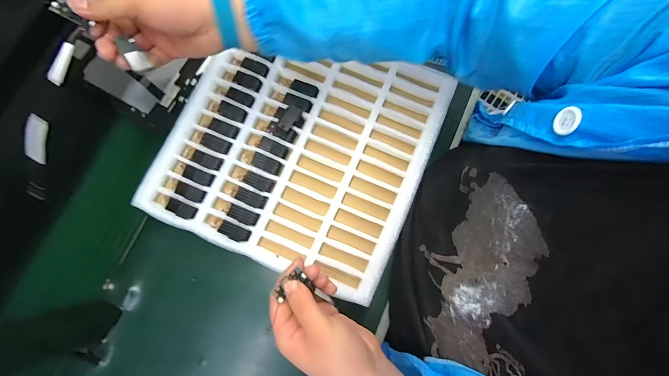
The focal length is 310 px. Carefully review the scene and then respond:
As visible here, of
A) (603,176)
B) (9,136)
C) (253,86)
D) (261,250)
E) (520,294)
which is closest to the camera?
(603,176)

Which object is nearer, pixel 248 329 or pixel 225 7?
pixel 225 7

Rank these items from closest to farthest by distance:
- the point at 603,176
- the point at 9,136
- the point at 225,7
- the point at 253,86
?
the point at 603,176
the point at 225,7
the point at 253,86
the point at 9,136

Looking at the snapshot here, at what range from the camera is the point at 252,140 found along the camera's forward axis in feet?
1.437

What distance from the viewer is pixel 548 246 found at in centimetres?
22.3

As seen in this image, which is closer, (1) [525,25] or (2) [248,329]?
(1) [525,25]

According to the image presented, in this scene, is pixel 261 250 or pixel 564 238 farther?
pixel 261 250

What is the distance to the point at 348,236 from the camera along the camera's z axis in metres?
0.428

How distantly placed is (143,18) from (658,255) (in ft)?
1.401

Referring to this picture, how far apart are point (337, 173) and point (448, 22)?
0.748 ft

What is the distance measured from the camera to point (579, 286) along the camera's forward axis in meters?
0.195

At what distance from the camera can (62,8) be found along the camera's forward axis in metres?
0.287

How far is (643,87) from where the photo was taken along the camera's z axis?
7.43 inches

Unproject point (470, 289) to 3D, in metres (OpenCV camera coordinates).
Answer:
(0.123, 0.092, 0.281)

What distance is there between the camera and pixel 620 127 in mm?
193

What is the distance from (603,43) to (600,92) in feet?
0.126

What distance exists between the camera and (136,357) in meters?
0.440

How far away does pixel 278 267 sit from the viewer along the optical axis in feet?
1.329

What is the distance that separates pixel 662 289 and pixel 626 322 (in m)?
0.025

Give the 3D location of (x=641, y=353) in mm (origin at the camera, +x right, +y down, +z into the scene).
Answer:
(164, 88, 166)

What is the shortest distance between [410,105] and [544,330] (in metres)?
0.327

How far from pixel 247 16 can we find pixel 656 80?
0.317 metres

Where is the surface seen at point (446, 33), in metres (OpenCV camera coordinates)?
(0.110, -0.152, 0.307)
